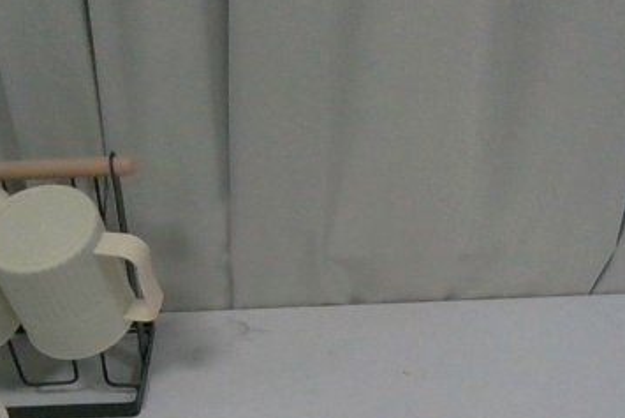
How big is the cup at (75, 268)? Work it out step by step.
Physical span ≈ 11.6 cm
Endpoints: (31, 189), (116, 342)
Span in pixels = √((116 - 31)² + (342 - 189)²) = 175 px
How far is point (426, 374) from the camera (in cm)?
55.8
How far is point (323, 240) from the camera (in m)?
0.603
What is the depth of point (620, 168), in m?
0.567
